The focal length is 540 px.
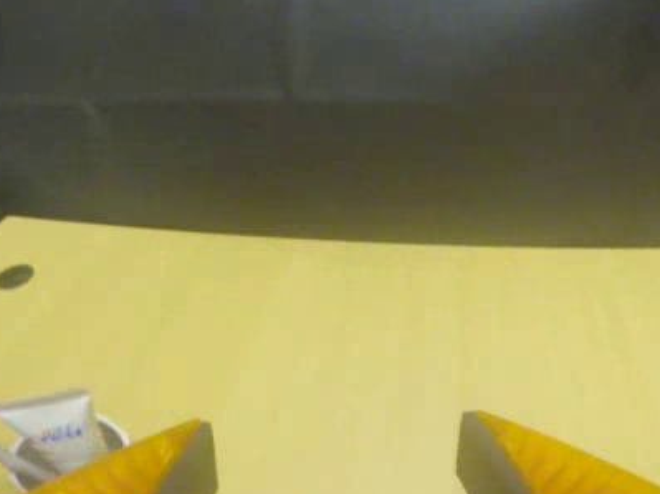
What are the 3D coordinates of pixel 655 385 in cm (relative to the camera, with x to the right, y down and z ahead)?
(26.9, 13.8, 37.0)

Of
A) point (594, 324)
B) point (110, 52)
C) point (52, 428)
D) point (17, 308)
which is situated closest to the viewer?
point (52, 428)

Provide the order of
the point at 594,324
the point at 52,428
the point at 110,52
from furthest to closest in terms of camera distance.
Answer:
the point at 110,52 > the point at 594,324 > the point at 52,428

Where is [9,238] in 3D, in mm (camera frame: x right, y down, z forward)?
(-458, -3, 662)

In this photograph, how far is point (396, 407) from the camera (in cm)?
39.6

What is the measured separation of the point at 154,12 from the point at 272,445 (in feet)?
1.797

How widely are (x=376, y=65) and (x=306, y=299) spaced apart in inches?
11.24

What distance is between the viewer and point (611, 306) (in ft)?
1.533

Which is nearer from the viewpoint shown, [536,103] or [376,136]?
[536,103]

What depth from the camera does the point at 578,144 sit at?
1.650 ft

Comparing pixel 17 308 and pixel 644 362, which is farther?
pixel 17 308

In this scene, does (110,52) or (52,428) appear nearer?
(52,428)

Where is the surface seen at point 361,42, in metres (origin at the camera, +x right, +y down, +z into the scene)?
(0.034, -0.242, 0.517)

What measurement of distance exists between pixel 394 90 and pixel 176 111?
0.278 metres

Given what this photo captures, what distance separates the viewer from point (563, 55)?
45.4 cm

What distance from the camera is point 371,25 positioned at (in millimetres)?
503

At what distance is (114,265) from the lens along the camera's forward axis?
598mm

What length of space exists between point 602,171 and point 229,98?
1.432 ft

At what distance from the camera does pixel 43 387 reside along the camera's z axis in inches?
16.21

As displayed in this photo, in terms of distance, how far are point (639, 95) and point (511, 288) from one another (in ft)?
0.856

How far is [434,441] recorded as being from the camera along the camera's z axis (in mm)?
362

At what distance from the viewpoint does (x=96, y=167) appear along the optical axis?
2.318 feet

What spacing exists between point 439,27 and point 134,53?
1.230 ft
